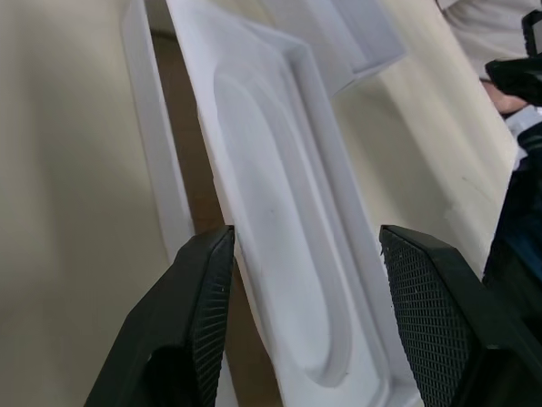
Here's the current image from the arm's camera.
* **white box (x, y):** x=157, y=177
